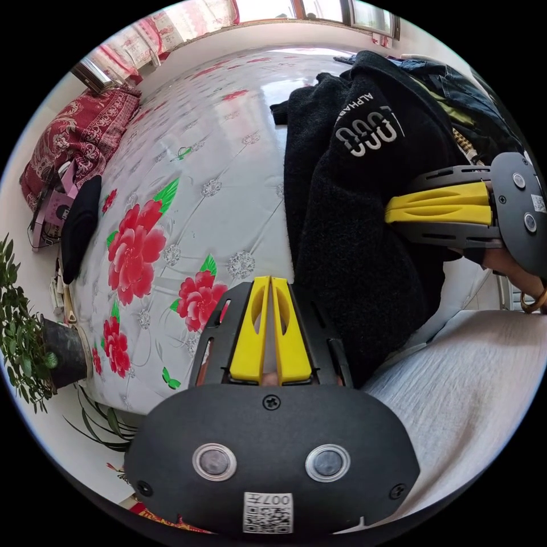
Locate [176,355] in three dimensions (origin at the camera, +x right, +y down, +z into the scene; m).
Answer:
(-0.143, 0.113, 0.189)

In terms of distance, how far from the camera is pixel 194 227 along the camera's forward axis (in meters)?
0.214

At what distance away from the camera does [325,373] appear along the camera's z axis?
0.198 ft

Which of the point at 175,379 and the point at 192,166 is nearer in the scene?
the point at 175,379

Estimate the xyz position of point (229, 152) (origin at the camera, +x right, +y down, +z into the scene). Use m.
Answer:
(-0.081, -0.223, 0.227)

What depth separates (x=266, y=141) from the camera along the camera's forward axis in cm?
22.0

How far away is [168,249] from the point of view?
8.53 inches

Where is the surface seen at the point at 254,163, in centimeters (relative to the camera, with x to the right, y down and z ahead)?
(-3.2, -18.0, 21.5)

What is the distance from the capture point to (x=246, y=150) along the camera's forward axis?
0.731ft

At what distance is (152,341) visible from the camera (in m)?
0.201

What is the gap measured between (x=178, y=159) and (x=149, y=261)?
0.744 feet

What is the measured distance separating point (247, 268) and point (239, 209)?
0.281 feet

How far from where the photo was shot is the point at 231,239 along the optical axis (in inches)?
7.97

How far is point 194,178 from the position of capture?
22.9 cm

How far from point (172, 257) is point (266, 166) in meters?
0.201

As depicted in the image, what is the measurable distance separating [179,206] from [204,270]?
0.426ft

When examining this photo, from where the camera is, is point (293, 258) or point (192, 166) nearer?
point (293, 258)

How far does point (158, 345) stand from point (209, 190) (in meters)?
0.258

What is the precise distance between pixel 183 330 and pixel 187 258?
10.3cm

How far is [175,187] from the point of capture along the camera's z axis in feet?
0.766
